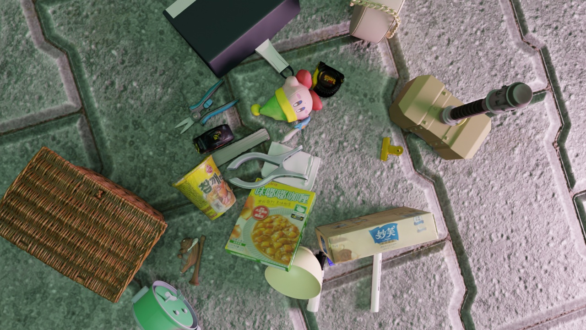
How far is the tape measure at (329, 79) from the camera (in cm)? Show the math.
Edges: (334, 68), (318, 95)
Actual size: about 6.7 cm
Size in pixels = sqrt((334 - 318)^2 + (95 - 68)^2) = 31 px
Focal length: about 420 px
Distance = focal length * actual size / size in pixels = 420 * 6.7 / 31 = 90.8 cm
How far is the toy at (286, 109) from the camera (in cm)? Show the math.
Edges: (253, 114), (308, 71)
Actual size: about 14.8 cm
Size in pixels = sqrt((308 - 253)^2 + (114 - 71)^2) = 70 px
Distance = focal length * actual size / size in pixels = 420 * 14.8 / 70 = 88.8 cm
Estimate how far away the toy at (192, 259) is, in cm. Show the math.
Edges: (202, 235), (194, 285)
Actual size: about 10.6 cm
Size in pixels = sqrt((202 - 194)^2 + (285 - 235)^2) = 51 px
Distance = focal length * actual size / size in pixels = 420 * 10.6 / 51 = 87.3 cm
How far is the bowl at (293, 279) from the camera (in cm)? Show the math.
Edges: (272, 288), (317, 259)
Actual size: about 10.9 cm
Size in pixels = sqrt((317 - 272)^2 + (288 - 259)^2) = 54 px
Distance = focal length * actual size / size in pixels = 420 * 10.9 / 54 = 84.8 cm
